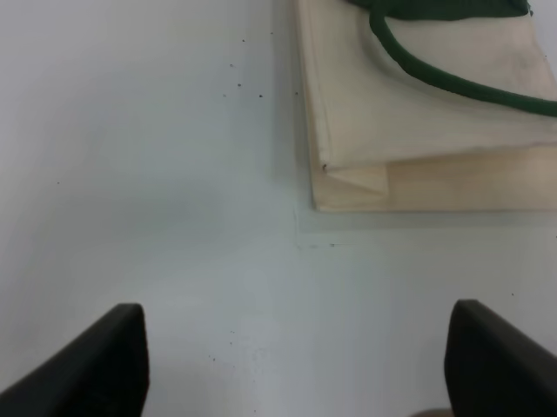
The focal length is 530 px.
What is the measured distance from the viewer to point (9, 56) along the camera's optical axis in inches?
17.59

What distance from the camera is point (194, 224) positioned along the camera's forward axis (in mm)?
374

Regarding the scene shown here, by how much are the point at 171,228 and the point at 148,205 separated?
2.7 cm

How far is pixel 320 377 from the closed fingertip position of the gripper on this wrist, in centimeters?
21.3

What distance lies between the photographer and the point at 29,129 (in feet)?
1.344

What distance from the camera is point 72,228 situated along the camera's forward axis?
1.206 ft

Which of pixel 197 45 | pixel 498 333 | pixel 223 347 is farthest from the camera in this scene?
pixel 197 45

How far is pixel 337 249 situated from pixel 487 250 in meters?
0.108

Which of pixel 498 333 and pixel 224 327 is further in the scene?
pixel 224 327

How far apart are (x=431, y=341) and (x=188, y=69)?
11.47 inches

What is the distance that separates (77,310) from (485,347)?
11.45 inches

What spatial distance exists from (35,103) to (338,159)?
9.87 inches

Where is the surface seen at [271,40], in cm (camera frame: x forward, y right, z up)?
(47.5, -1.0, 15.4)

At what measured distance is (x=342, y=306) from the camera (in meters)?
0.349

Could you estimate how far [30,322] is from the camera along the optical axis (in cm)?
33.2

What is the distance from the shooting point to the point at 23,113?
417 mm

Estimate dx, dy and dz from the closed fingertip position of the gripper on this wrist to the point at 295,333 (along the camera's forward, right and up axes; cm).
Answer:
(21.3, 0.4, -4.7)

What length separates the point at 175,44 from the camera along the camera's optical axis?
465mm

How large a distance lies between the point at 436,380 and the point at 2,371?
0.856 feet

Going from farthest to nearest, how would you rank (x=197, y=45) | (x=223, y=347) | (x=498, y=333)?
(x=197, y=45)
(x=223, y=347)
(x=498, y=333)

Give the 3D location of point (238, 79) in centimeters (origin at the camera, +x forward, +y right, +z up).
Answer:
(44.7, -3.7, 11.2)

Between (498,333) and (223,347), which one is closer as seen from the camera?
(498,333)

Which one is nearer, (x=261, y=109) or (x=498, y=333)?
(x=498, y=333)

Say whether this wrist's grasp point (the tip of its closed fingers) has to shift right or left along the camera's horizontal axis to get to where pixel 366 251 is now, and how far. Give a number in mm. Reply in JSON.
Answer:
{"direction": "right", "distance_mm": 55}

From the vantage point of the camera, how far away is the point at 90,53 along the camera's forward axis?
45.4 cm

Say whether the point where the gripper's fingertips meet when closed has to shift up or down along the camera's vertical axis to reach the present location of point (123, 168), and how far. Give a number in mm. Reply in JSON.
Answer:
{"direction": "up", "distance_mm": 63}

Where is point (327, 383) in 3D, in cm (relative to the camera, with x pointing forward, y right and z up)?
(32.2, 2.7, -10.4)
